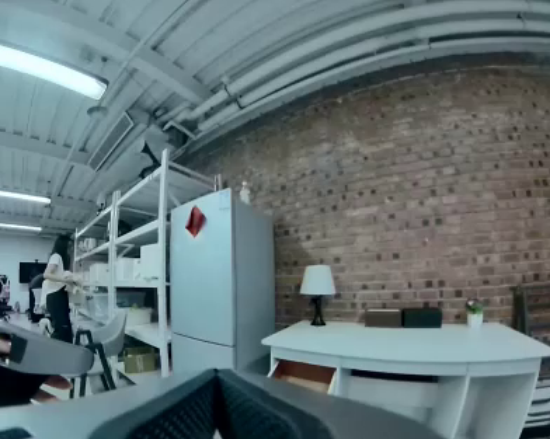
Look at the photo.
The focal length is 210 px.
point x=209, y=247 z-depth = 1099 millimeters
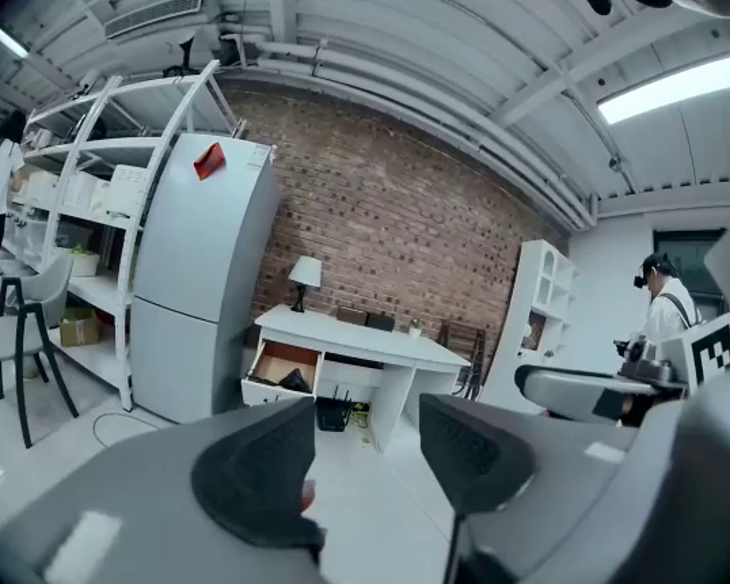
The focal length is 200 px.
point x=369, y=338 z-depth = 1147 millimeters
